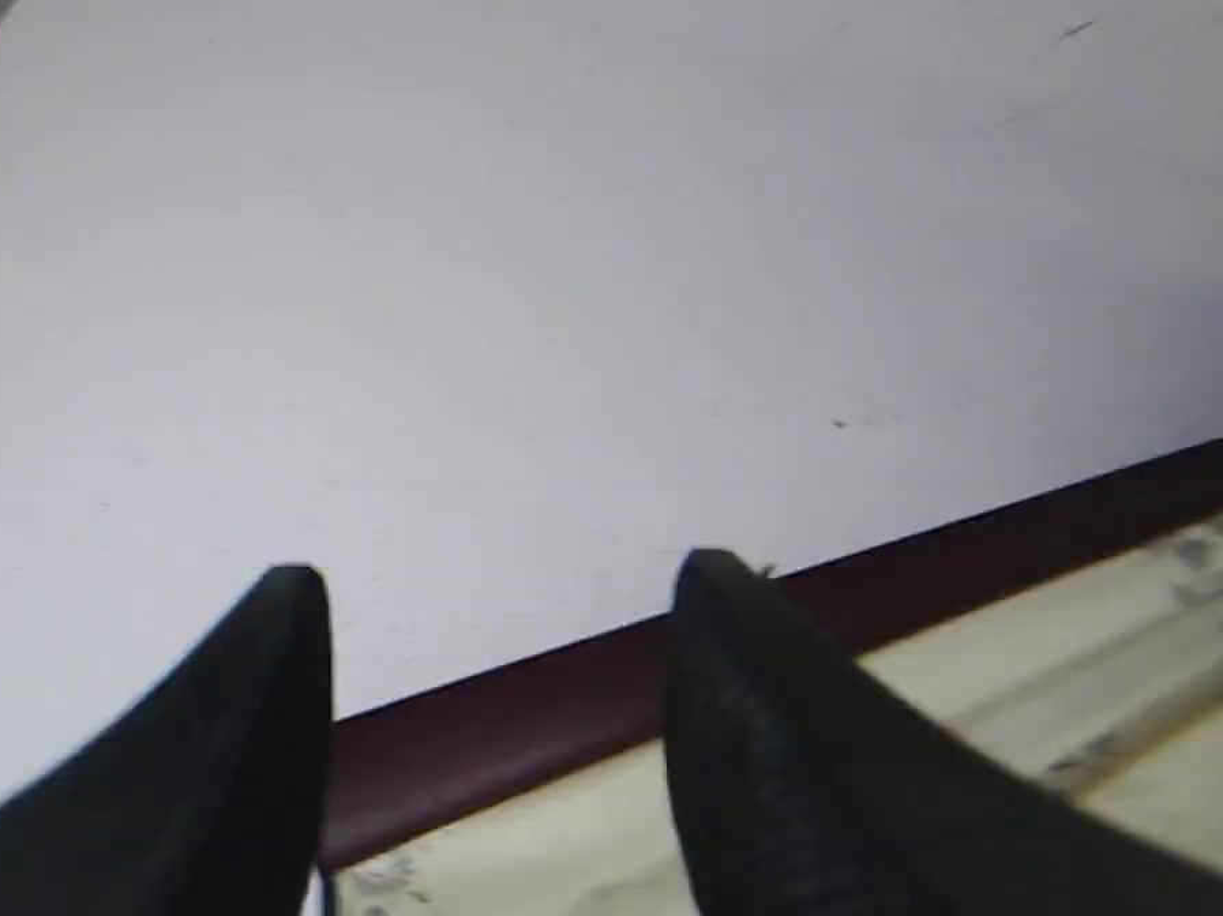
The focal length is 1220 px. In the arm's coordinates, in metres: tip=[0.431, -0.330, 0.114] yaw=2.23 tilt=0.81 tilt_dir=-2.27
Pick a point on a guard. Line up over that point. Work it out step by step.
Guard: pixel (563, 713)
Spot straight below the gripper: (623, 800)
Gap right in the image: about -0.012 m
Gap up in the image: about 0.018 m
Image right, in the arm's axes = (cos(yaw), sin(yaw)) = (cos(2.23), sin(2.23)) = (-0.612, 0.790)
Image up, in the arm's axes = (-sin(yaw), cos(yaw)) = (-0.790, -0.612)
Move = gap right * image right + gap up * image up = -0.012 * (-0.612, 0.790) + 0.018 * (-0.790, -0.612) = (-0.007, -0.020) m
Goal = tip + move = (0.431, -0.330) + (-0.007, -0.020) = (0.424, -0.350) m
Length of the move = sqrt((-0.007)^2 + (-0.020)^2) = 0.021 m
Lined up already (within 0.02 m)? 0.021 >= 0.02, so no
